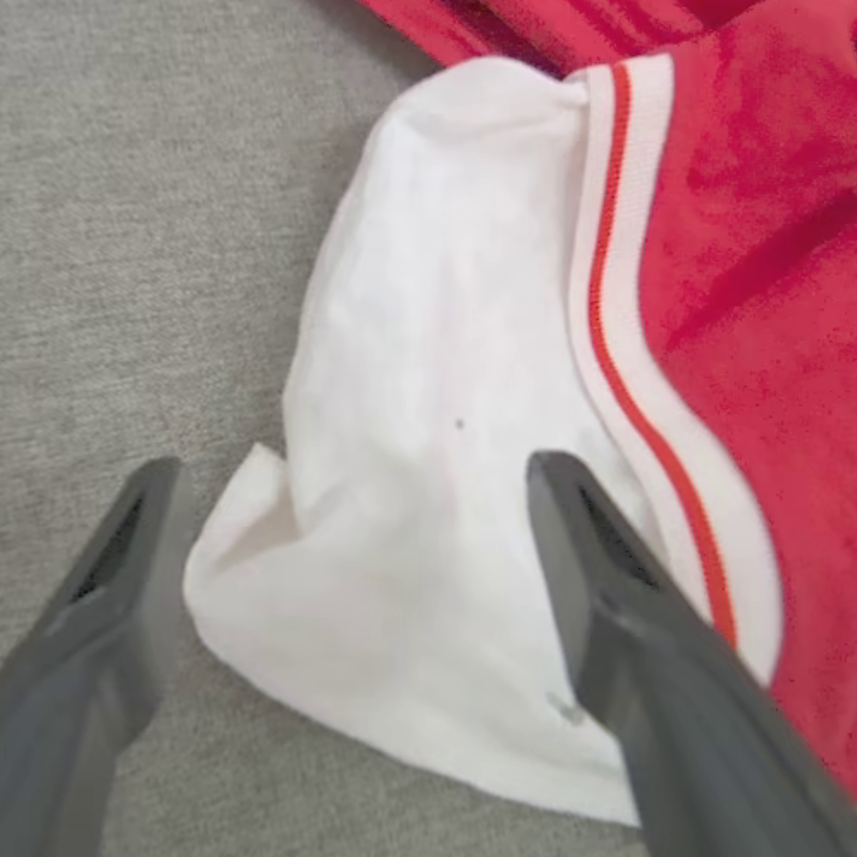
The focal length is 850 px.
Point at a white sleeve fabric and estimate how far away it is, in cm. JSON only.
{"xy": [365, 584], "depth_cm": 12.6}
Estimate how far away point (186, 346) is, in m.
0.16
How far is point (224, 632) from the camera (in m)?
0.13
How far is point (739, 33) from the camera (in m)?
0.16
